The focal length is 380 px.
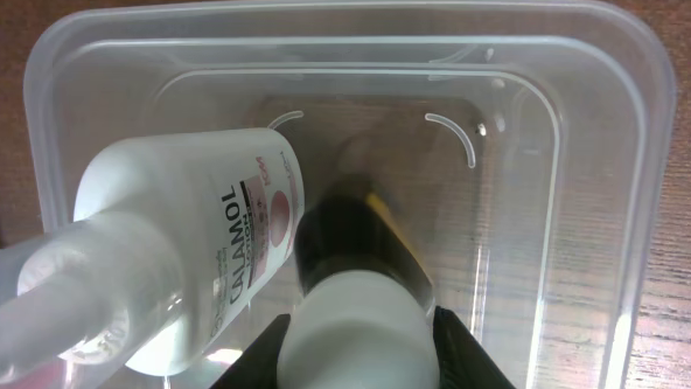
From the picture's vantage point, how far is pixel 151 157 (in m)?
0.089

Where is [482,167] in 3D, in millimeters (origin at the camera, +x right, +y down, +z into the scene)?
(62, -12, 169)

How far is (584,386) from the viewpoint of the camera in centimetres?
18.1

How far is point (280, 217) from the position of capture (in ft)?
0.436

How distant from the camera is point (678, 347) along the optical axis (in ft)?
0.561

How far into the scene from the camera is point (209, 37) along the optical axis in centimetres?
17.7

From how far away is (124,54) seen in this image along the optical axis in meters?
0.185

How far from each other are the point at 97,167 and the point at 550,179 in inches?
6.60

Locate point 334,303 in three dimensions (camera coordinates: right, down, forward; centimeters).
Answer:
(-0.2, 2.2, 7.7)

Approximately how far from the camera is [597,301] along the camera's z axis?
173 millimetres

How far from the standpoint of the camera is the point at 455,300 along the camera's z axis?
18.3 cm

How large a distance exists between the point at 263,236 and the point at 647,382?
194 mm

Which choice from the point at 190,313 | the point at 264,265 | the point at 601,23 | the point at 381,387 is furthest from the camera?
the point at 601,23

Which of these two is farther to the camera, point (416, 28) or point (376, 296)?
point (416, 28)

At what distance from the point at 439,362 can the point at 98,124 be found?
0.657 ft

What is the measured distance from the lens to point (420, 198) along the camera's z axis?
6.93 inches

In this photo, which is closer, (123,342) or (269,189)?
(123,342)

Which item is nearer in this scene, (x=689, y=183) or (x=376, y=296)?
(x=376, y=296)

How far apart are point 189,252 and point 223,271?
13mm

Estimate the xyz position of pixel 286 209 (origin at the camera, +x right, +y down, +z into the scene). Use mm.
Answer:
(-21, 6, 138)

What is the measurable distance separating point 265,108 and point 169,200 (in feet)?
0.328

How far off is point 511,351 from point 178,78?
8.27 inches

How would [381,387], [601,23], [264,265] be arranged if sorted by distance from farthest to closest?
[601,23] → [264,265] → [381,387]
